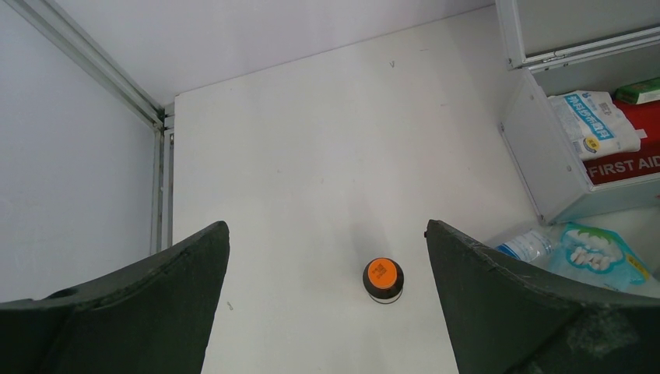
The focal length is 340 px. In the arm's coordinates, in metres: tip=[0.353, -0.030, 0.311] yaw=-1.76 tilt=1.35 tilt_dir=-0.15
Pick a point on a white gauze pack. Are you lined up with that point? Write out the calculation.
White gauze pack: at (598, 128)
Going straight down, the gripper lands at: (374, 309)
Offset right in the picture ≈ 0.284 m
Offset up in the picture ≈ 0.187 m
Picture right, in the arm's axes = (cos(yaw), sin(yaw)) = (cos(-1.76), sin(-1.76)) = (-0.188, -0.982)
Picture up, in the arm's axes = (-sin(yaw), cos(yaw)) = (0.982, -0.188)
Move = offset right × picture right + offset up × picture up = 0.284 × (-0.188, -0.982) + 0.187 × (0.982, -0.188) = (0.130, -0.314) m
New position = tip + move = (0.353, -0.030) + (0.130, -0.314) = (0.483, -0.344) m
Distance to move = √(0.130² + (-0.314)²) = 0.340 m
Lined up (within 0.02 m)? 0.340 ≥ 0.02, so no
